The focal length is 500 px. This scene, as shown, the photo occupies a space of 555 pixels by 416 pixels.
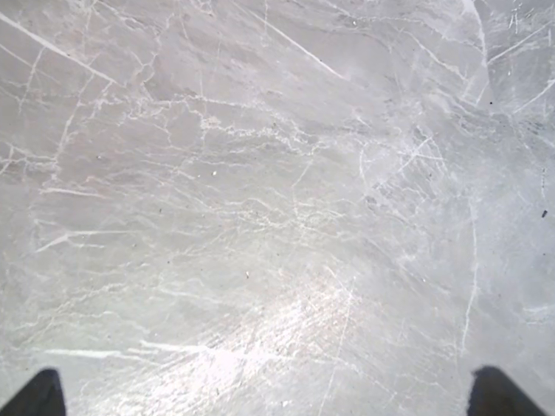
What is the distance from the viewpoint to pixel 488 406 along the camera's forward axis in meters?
0.100

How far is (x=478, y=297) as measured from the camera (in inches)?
13.28

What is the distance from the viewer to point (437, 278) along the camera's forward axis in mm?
320

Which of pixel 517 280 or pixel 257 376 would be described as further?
pixel 517 280

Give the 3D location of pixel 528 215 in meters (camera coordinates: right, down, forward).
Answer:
(0.173, 0.002, 0.351)

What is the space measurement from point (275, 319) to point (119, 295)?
0.269 feet

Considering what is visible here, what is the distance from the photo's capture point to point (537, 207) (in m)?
0.354

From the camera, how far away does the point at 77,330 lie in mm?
232

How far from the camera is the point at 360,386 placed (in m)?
0.304

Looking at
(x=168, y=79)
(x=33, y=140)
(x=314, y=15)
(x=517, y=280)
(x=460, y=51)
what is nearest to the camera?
(x=33, y=140)

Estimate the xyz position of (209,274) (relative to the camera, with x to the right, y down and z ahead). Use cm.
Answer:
(-3.4, 2.9, 25.5)

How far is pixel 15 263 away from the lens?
0.713ft

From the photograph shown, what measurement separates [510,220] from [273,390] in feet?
0.622

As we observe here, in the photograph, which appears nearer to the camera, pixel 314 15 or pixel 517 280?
pixel 314 15

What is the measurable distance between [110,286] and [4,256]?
46mm

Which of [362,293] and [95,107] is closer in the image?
[95,107]

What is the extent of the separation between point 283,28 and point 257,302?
0.135 metres

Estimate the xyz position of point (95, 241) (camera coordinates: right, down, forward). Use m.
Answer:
(-0.083, 0.013, 0.230)

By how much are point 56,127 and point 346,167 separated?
15.2cm

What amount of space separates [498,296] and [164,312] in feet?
0.730

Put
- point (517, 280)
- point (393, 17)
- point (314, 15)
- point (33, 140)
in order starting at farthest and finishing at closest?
point (517, 280) > point (393, 17) > point (314, 15) > point (33, 140)

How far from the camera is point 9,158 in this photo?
21.0 centimetres

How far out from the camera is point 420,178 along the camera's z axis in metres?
0.306
